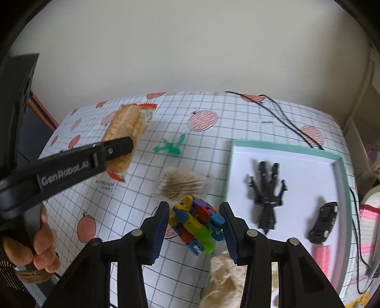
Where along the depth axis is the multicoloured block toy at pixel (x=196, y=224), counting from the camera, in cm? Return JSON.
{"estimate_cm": 10}

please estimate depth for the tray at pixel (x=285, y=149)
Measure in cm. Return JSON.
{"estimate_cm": 21}

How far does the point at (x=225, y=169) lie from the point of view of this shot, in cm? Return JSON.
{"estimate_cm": 24}

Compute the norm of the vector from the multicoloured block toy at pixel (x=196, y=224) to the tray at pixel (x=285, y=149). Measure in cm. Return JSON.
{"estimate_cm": 20}

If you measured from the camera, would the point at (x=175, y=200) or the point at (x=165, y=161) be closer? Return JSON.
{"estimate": "point at (x=175, y=200)"}

